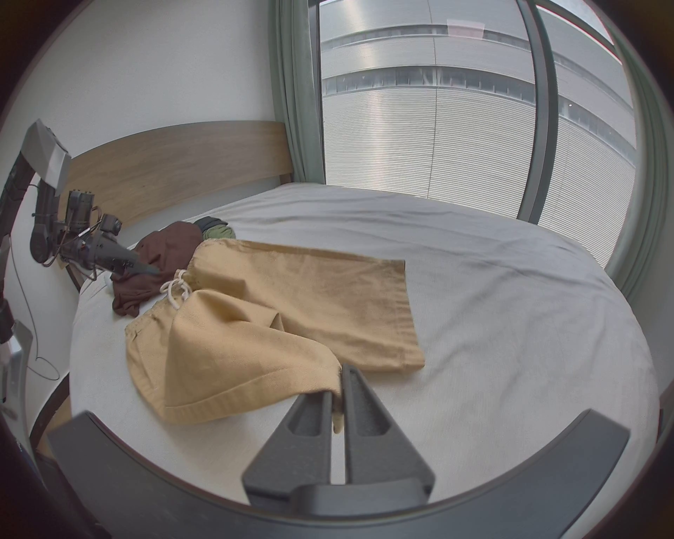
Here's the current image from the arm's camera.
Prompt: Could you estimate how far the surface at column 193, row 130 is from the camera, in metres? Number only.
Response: 0.635

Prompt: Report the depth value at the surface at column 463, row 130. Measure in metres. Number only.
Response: 0.724

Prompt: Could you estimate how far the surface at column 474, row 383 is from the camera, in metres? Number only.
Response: 0.157

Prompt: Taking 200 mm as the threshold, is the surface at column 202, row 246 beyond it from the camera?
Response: yes

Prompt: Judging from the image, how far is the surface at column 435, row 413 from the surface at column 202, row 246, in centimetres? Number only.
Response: 48.6

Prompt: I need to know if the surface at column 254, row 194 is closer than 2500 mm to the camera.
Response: yes

